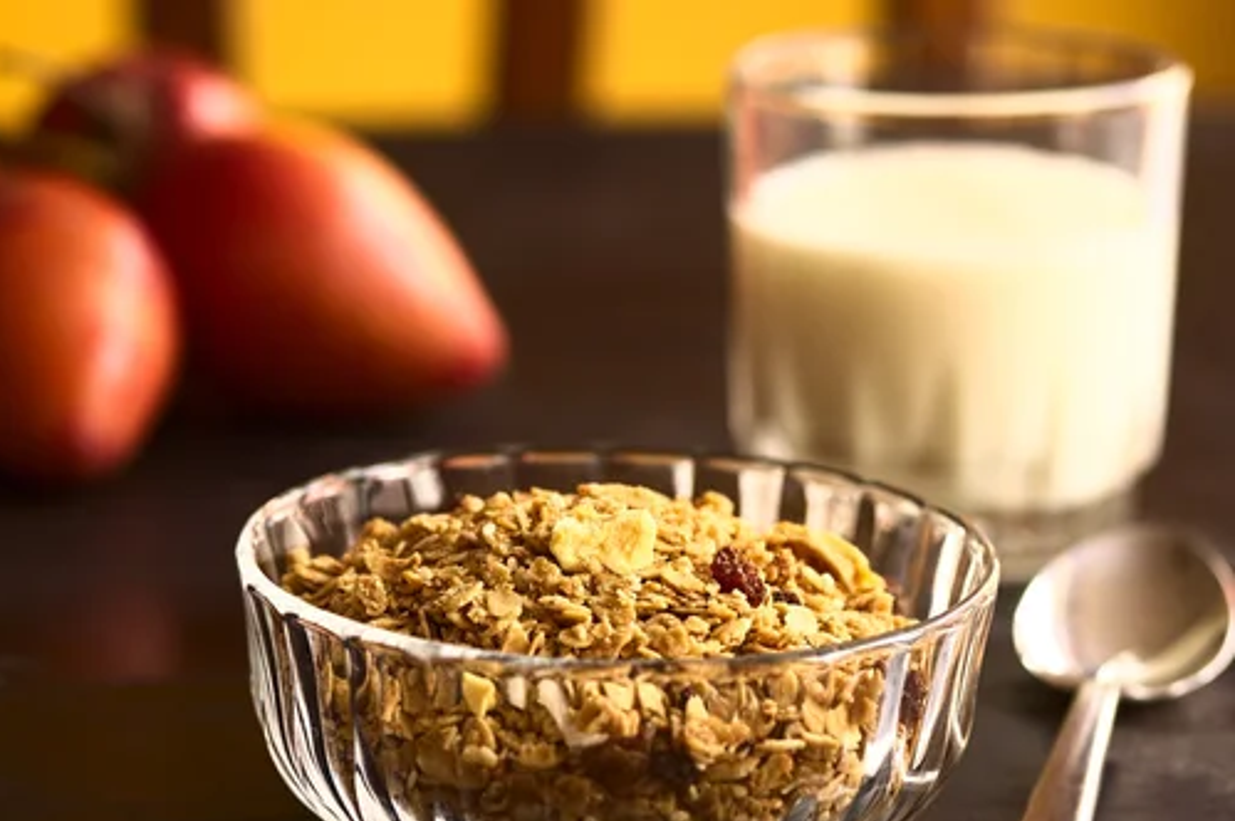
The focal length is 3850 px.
Input: If I'm looking through this camera, how far away is the glass rim at (600, 663), in cm? Leave out the unit.
Output: 56.9
Input: wondering how long the glass rim at (600, 663) is
In cm, please. Leave out the unit.
Output: 11.8
Input: how wide is the glass of milk at (956, 268), more than 23 cm? True or false?
Output: False
Input: Tell which is farther away: the glass bowl at (691, 725) or the metal spoon at (1102, 659).
Output: metal spoon
Input: Estimate how far from the lens the glass of milk at (956, 268) is. In cm, please. Leave out the unit.
Output: 77.0
